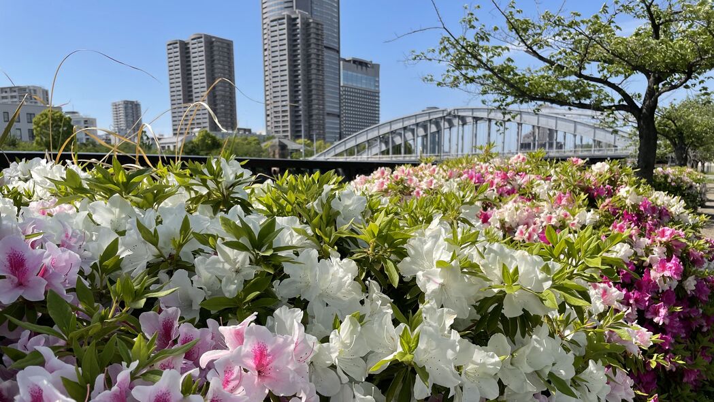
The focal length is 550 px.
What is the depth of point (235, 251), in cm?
59.7
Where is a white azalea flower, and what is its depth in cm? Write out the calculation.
Pixel: (322, 282)
Edge pixels: (285, 272), (361, 291)
Apparent span = √((361 - 285)² + (291 - 272)²) = 78 px
Actual span ≈ 8.6 cm
Depth = focal length · actual span / apparent span = 550 · 8.6 / 78 = 60.6 cm
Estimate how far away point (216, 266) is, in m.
0.593
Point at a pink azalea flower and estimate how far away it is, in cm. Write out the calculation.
Pixel: (267, 362)
Edge pixels: (250, 326), (282, 396)
Apparent span = √((282 - 250)² + (396 - 326)²) = 77 px
Actual span ≈ 7.9 cm
Depth = focal length · actual span / apparent span = 550 · 7.9 / 77 = 56.4 cm
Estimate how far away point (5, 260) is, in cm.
56.9
